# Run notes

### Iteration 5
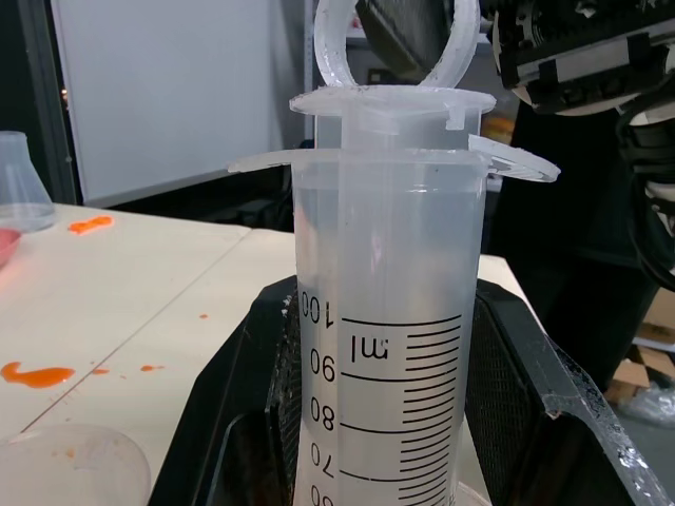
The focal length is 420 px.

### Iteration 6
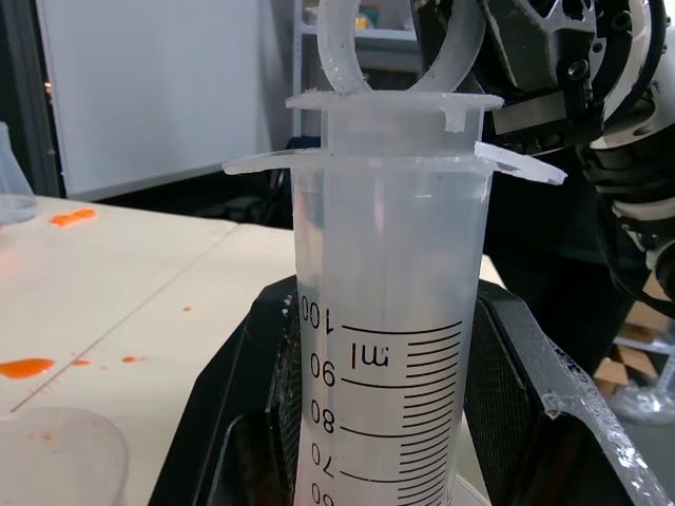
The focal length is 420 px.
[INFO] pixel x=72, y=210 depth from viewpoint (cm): 65.4
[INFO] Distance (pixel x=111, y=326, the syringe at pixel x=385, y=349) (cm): 37.8
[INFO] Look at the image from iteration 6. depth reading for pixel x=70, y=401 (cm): 29.2
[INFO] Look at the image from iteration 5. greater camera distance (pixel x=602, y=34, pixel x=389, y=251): pixel x=602, y=34
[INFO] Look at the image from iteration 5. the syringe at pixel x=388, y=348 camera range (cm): 7.2
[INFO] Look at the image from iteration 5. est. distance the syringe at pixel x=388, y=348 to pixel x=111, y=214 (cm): 73.1
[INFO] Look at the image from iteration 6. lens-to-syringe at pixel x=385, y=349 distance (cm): 7.3
